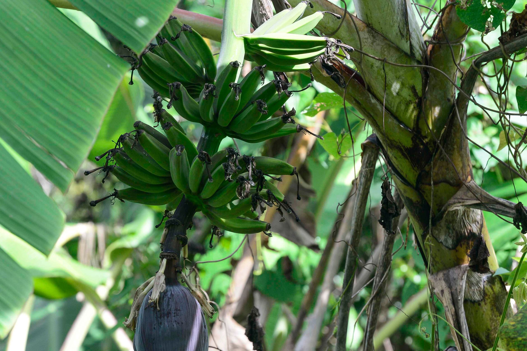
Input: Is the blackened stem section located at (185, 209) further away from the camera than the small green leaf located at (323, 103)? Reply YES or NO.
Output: NO
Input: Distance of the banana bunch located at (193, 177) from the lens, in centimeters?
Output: 96.3 cm
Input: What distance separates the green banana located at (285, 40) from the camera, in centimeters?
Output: 99.3 cm
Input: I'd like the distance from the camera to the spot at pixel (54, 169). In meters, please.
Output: 0.889 m
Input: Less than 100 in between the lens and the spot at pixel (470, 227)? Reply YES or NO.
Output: YES
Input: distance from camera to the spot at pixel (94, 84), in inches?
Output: 38.1 in
